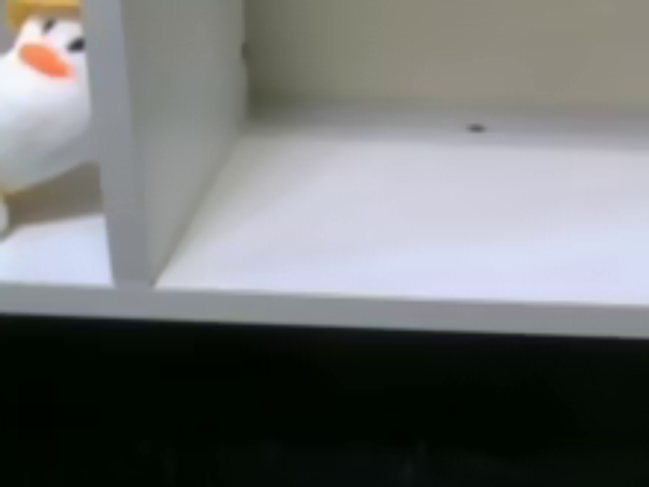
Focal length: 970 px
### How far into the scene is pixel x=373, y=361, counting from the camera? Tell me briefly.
Close to 448 millimetres.

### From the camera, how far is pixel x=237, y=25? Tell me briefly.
Depth: 444 millimetres.

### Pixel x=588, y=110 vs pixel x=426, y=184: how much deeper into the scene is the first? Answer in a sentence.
Pixel x=588, y=110 is 79 millimetres farther back.

